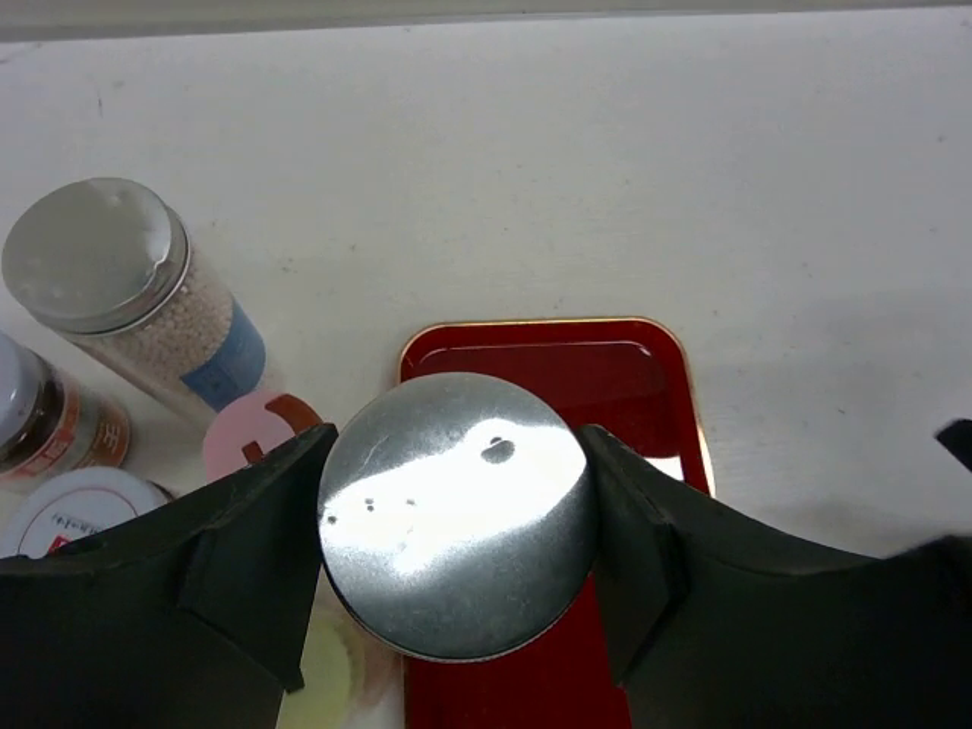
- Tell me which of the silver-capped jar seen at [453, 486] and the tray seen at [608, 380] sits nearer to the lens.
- the silver-capped jar
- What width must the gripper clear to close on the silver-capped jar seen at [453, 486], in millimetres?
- 55mm
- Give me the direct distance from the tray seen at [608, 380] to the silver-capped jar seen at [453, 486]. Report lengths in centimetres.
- 24.6cm
